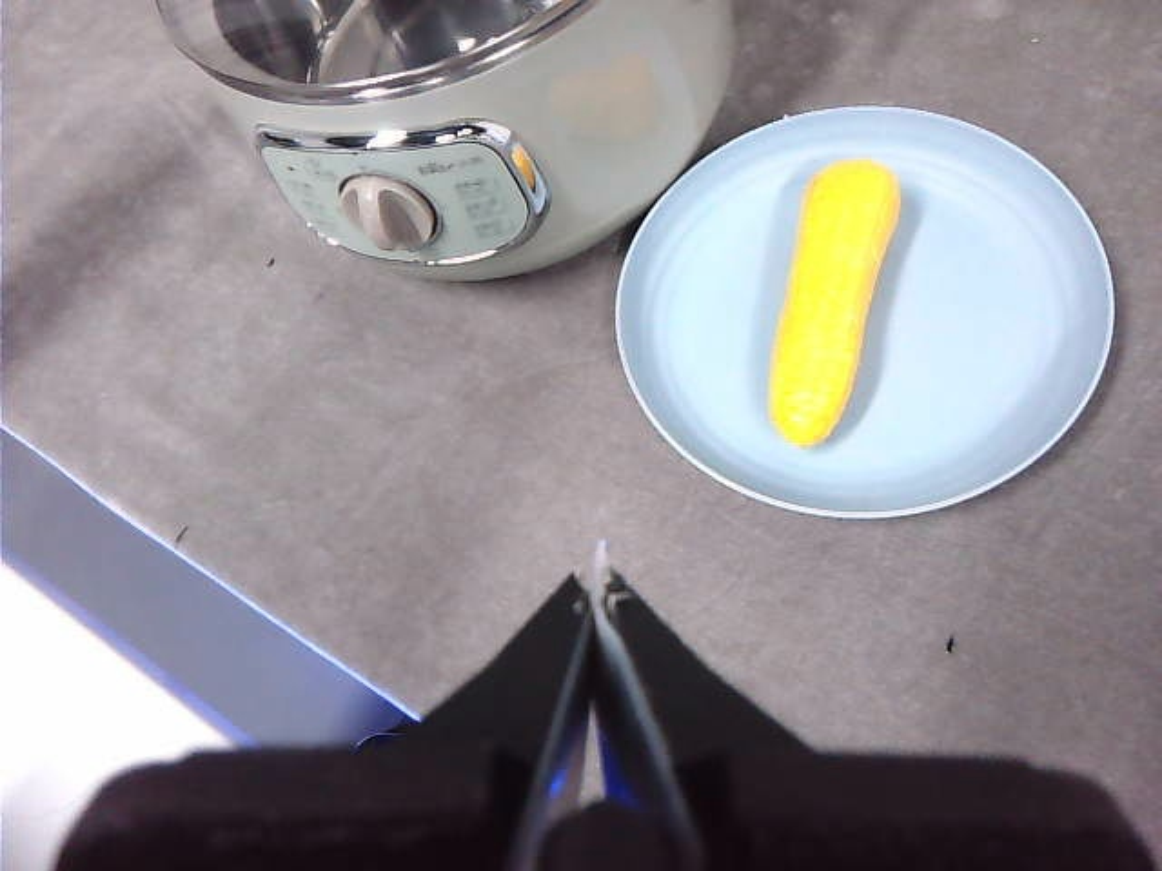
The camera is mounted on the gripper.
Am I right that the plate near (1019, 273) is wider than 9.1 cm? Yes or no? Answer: Yes
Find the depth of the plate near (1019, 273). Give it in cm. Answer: 35.8
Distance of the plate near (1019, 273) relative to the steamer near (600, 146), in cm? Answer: 19.0
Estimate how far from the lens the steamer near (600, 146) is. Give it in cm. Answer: 34.5
